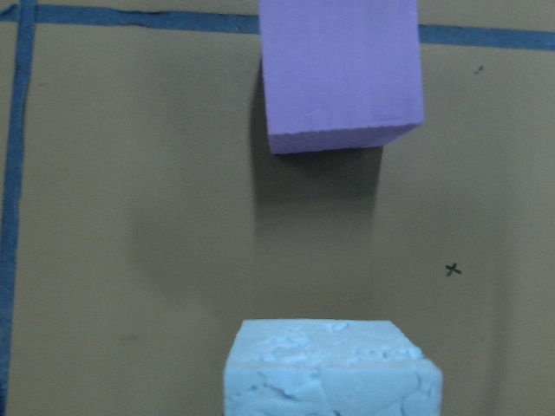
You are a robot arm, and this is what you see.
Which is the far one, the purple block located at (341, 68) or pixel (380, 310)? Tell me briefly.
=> Pixel (380, 310) is further.
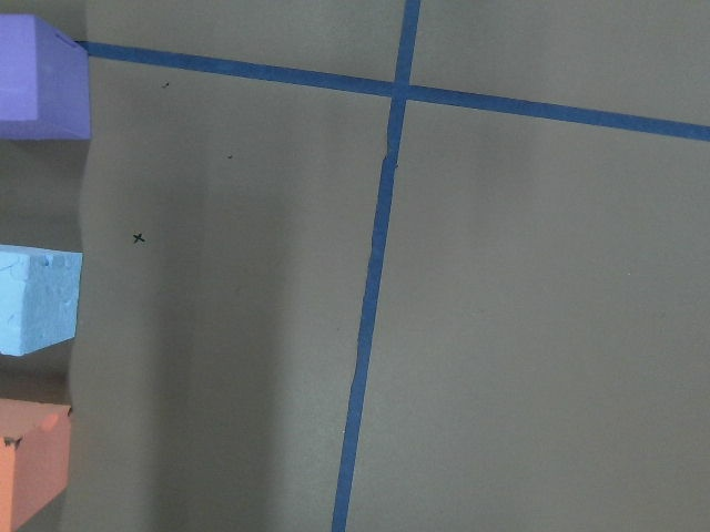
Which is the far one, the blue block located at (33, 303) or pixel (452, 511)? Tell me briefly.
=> Pixel (452, 511) is further.
